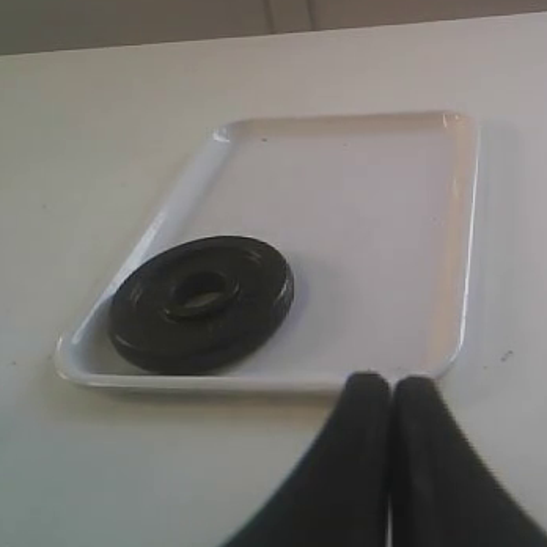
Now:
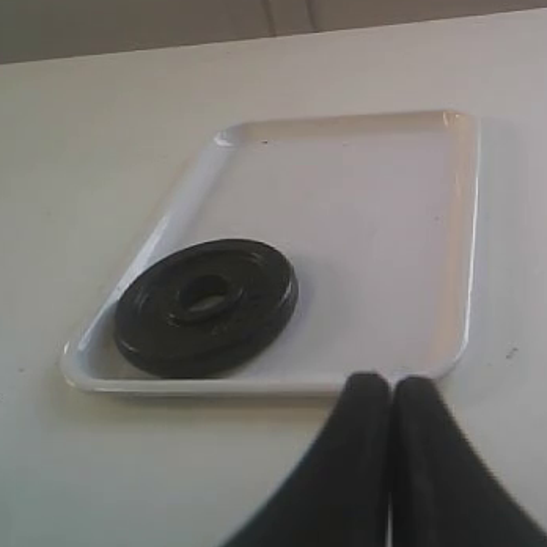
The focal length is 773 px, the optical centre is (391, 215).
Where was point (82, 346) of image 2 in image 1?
[76, 340]
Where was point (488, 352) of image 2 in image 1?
[484, 354]
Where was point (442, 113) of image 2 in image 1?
[441, 115]
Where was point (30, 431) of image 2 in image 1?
[23, 425]
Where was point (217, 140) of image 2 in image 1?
[216, 136]
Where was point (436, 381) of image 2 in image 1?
[435, 381]
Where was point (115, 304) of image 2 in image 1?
[110, 298]
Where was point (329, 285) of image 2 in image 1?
[326, 284]
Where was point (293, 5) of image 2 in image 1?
[293, 3]
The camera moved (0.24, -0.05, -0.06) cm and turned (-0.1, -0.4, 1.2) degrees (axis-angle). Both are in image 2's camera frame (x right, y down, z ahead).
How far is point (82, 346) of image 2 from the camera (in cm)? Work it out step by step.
Same point in image 1: (76, 340)
Lens distortion: small
Corrected for the turn = (76, 340) rotated by (0.1, 0.4, -1.2) degrees = (85, 345)
Shift in x = 85 - 82 = 3 px, too small to triangulate
Depth ≈ 40.2 cm
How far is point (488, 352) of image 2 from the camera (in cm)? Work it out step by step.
Same point in image 1: (484, 354)
Lens distortion: small
Corrected for the turn = (484, 354) rotated by (0.1, 0.4, -1.2) degrees = (492, 351)
Shift in x = 492 - 488 = 4 px, too small to triangulate
Depth ≈ 35.4 cm
